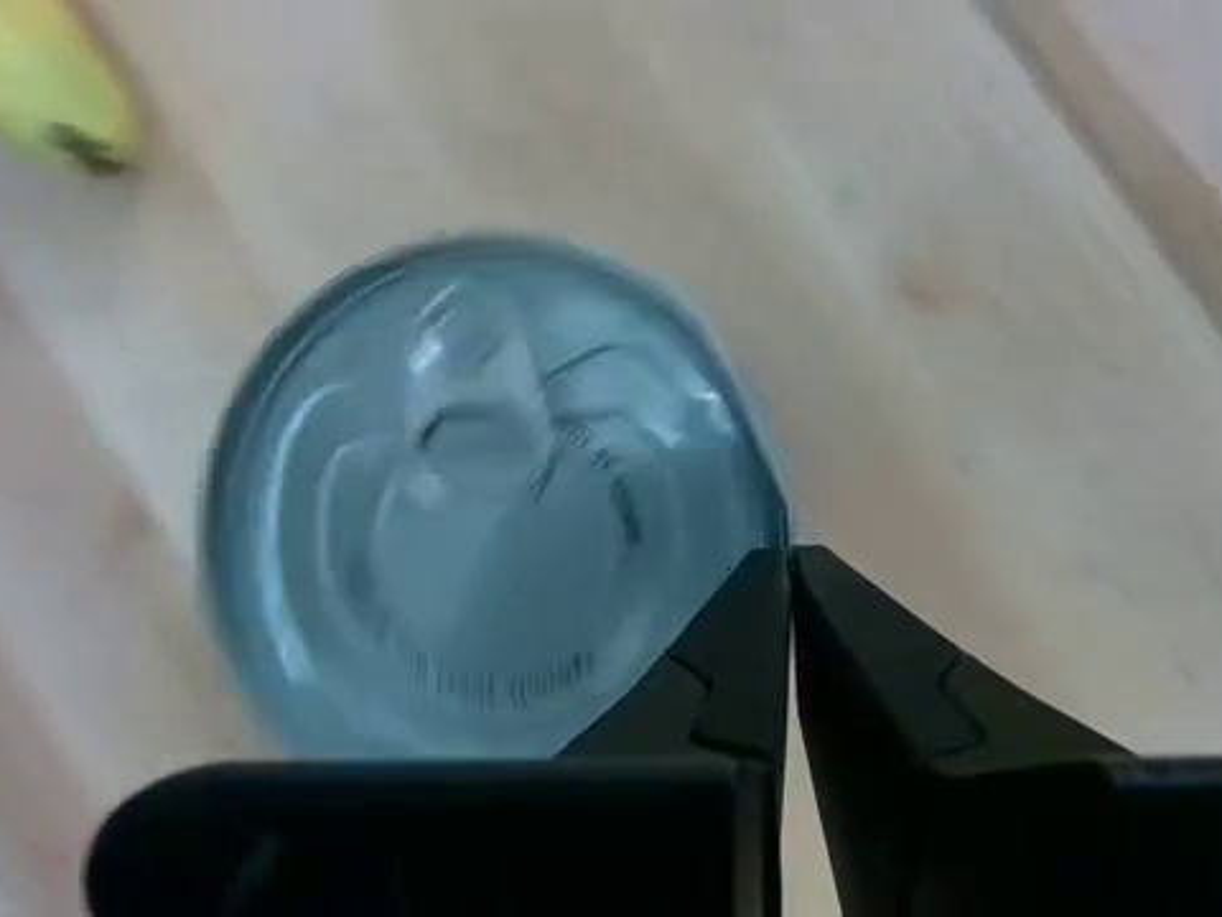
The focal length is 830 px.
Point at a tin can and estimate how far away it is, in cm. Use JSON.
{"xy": [495, 492], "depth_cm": 11.7}
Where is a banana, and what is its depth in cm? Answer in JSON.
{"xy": [8, 54], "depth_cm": 13.6}
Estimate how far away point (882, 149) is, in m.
0.135
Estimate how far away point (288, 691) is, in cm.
11.9
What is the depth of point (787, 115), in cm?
13.7
